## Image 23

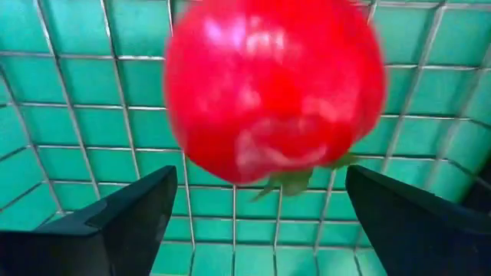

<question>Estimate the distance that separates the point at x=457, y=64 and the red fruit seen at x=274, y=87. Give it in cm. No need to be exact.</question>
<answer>Close to 11 cm.</answer>
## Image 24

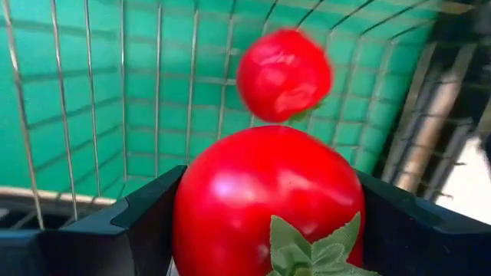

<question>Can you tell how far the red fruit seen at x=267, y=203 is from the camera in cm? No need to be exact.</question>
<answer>The red fruit seen at x=267, y=203 sits about 7 cm away.</answer>
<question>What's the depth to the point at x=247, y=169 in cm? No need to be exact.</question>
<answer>Around 7 cm.</answer>
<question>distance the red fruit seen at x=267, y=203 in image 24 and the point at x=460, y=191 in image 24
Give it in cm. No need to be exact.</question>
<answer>Straight line: 33 cm.</answer>
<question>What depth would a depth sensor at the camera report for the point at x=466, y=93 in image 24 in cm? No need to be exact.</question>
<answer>Maybe 24 cm.</answer>
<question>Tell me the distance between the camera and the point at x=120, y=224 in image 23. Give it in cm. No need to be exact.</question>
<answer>Estimated at 7 cm.</answer>
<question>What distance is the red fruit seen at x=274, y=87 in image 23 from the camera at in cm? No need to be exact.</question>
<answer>8 cm or so.</answer>
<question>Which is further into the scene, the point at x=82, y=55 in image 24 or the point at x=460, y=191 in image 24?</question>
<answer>I'd go with the point at x=460, y=191 in image 24.</answer>
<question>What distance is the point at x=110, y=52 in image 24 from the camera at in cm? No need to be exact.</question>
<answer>21 cm, roughly.</answer>
